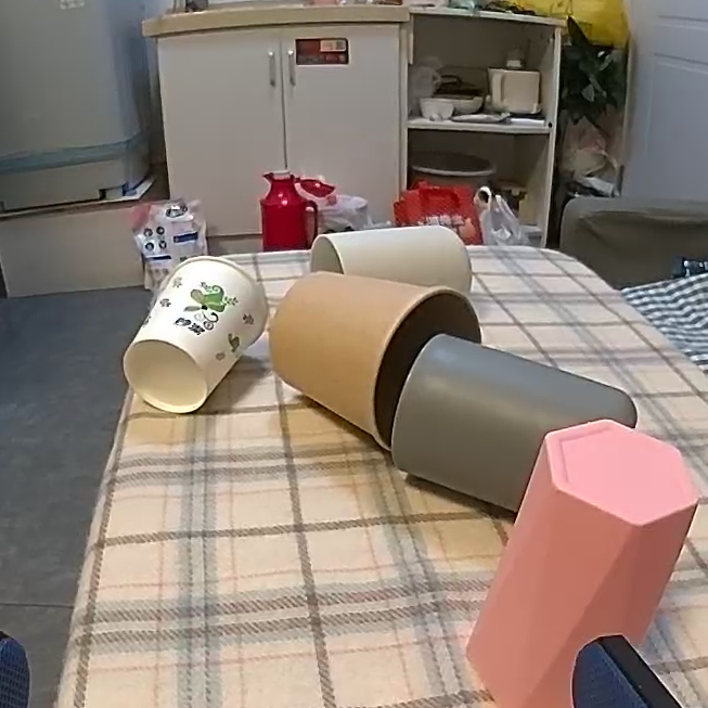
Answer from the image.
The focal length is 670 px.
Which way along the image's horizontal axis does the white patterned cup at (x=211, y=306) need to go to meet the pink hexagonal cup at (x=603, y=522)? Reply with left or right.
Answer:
right
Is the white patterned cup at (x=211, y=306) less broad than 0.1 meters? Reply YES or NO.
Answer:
YES
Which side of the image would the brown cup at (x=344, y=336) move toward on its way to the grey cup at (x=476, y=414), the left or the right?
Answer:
right
